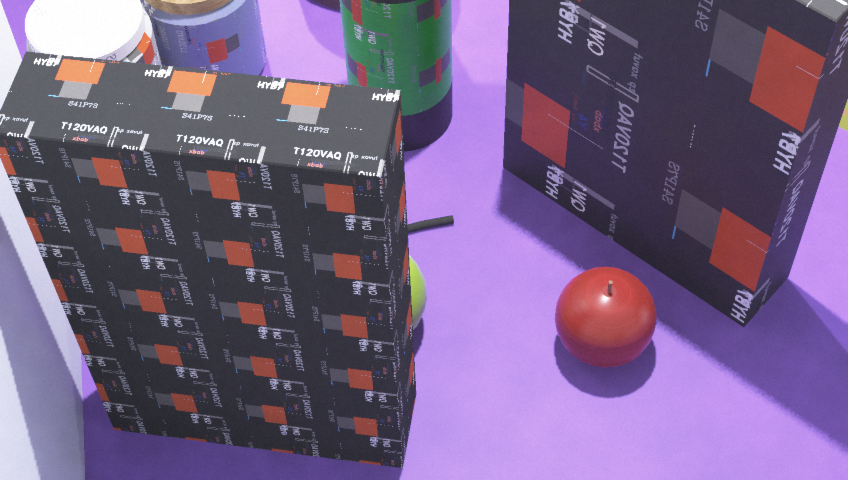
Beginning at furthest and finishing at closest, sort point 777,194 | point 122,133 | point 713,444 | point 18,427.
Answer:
point 713,444, point 777,194, point 18,427, point 122,133

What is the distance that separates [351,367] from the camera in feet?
2.595

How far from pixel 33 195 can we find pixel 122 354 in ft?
0.490

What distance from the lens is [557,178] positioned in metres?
0.980

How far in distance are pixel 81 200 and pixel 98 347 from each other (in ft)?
0.479

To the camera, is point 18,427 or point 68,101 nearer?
point 68,101

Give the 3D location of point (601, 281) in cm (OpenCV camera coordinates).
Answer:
(11.2, 2.6, 89.2)

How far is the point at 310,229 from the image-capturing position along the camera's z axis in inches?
27.09

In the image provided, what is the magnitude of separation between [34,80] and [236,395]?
0.243 m

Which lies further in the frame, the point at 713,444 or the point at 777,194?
the point at 713,444

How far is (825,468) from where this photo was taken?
0.878 meters

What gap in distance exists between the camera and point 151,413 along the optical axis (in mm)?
876

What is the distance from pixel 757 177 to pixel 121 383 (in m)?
0.397

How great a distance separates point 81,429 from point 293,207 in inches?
11.93

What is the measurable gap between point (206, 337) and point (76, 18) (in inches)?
11.36

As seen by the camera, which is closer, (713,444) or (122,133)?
(122,133)

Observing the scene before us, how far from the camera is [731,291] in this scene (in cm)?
92.1

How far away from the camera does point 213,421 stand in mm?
872

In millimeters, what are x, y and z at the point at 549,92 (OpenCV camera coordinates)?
(82, -96, 920)

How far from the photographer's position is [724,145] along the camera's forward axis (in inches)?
32.67

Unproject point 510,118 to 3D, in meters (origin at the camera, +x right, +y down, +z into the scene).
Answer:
(0.060, -0.084, 0.973)

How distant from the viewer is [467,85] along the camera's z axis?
1.070 meters

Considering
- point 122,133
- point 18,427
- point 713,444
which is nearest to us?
point 122,133
